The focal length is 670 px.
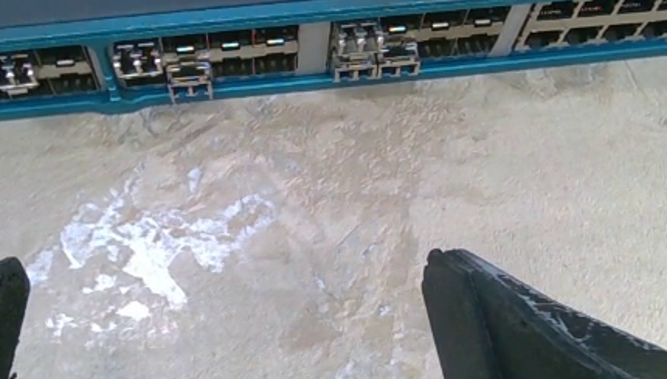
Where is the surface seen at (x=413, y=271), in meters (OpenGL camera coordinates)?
(0.023, -0.024, -0.205)

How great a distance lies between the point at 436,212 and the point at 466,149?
0.026 meters

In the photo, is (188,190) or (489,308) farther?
(188,190)

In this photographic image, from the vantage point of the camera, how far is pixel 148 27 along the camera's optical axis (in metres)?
0.188

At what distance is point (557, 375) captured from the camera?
92mm

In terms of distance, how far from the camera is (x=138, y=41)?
7.64 inches

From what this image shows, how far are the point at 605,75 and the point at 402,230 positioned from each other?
10.0 centimetres

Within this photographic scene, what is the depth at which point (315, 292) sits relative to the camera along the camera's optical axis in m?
0.199

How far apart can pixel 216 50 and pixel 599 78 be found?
13.8cm

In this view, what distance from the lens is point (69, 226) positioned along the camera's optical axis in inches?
7.93

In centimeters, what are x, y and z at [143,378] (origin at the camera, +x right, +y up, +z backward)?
(-5.3, -5.2, -18.2)

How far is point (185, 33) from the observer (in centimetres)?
19.3

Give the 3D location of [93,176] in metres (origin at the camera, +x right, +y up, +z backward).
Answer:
(-0.078, 0.004, -0.211)

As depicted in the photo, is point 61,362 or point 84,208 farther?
point 84,208

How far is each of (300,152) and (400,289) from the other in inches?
2.18

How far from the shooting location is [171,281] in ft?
0.644

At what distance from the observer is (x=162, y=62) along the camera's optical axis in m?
0.199

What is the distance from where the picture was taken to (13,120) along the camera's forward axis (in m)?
0.218

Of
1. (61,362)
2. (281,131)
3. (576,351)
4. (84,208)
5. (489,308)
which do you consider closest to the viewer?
(576,351)

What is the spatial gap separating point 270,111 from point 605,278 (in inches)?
4.62

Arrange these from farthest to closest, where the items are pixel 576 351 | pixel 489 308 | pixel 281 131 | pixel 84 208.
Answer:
pixel 281 131, pixel 84 208, pixel 489 308, pixel 576 351

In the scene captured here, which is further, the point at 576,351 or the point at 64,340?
the point at 64,340

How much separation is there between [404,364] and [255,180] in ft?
0.236
